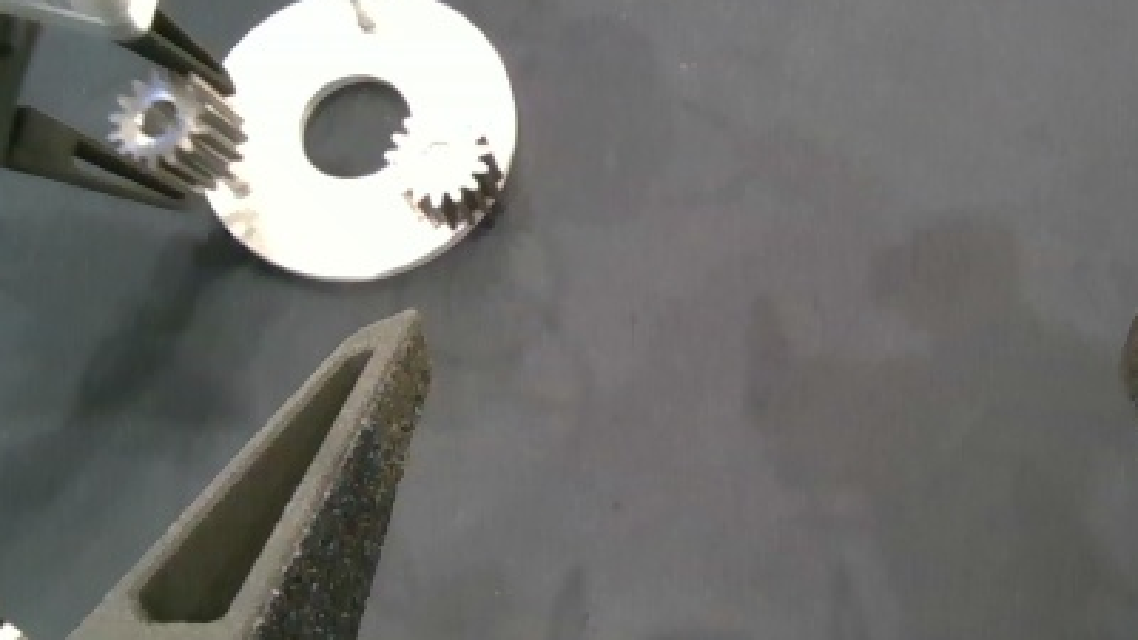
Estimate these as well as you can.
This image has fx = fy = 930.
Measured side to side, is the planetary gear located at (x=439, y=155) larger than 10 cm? no
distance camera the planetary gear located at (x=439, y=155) Approximately 391 mm.
